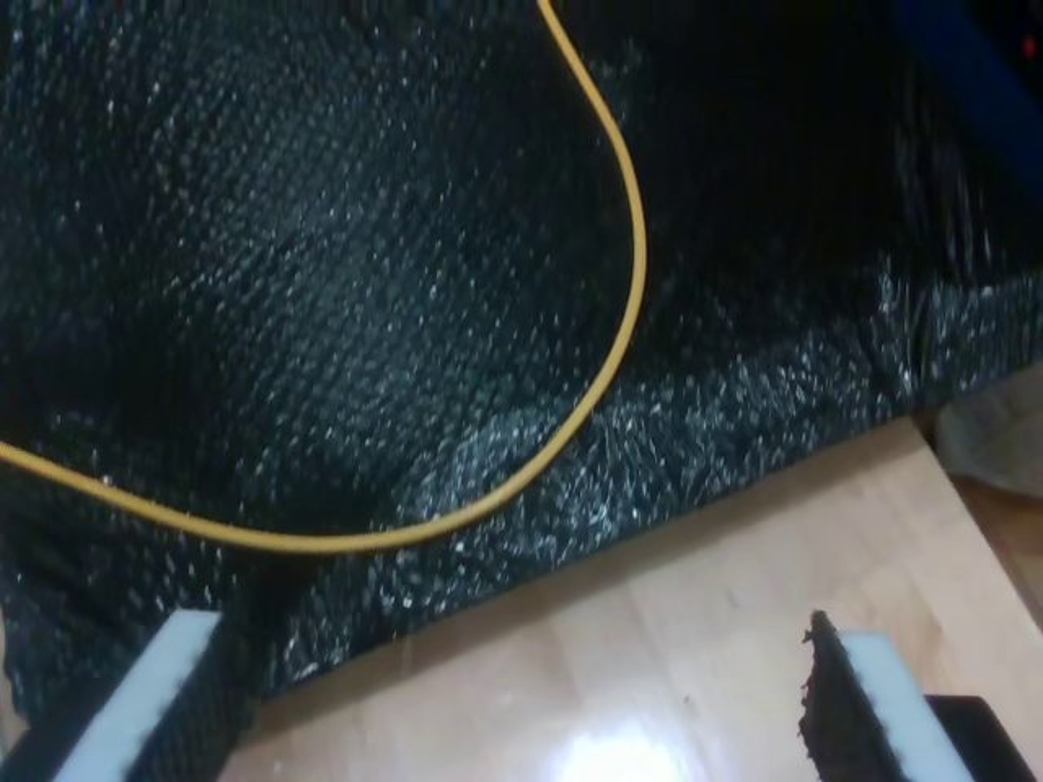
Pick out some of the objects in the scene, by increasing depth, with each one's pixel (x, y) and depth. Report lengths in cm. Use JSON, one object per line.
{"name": "yellow cable", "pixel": [219, 531], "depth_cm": 40.1}
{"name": "black plastic sheet", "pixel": [302, 271], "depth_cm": 46.0}

